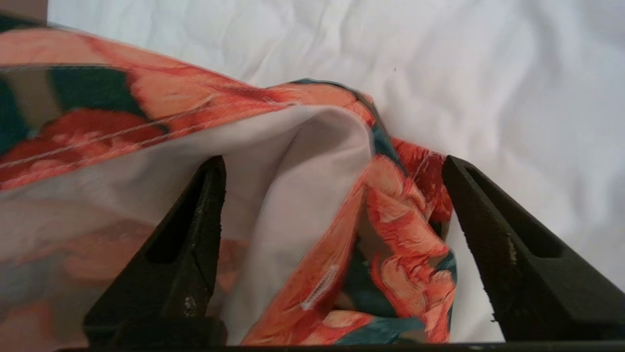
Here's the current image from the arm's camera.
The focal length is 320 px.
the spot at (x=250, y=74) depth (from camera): 255 mm
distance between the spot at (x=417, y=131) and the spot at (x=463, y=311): 98 mm
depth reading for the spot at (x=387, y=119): 177 mm
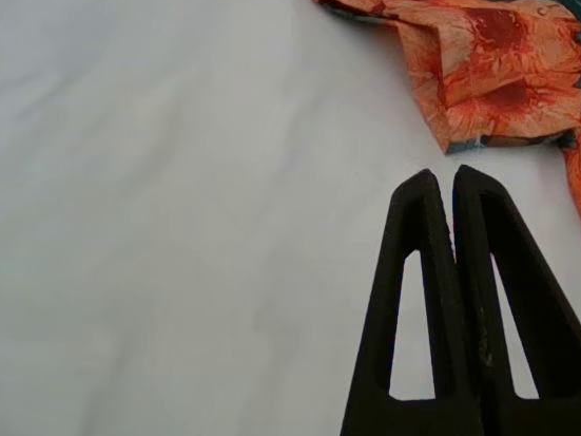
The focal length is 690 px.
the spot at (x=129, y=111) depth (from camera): 347 mm
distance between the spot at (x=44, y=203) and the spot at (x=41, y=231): 14 mm
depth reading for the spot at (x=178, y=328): 296 mm
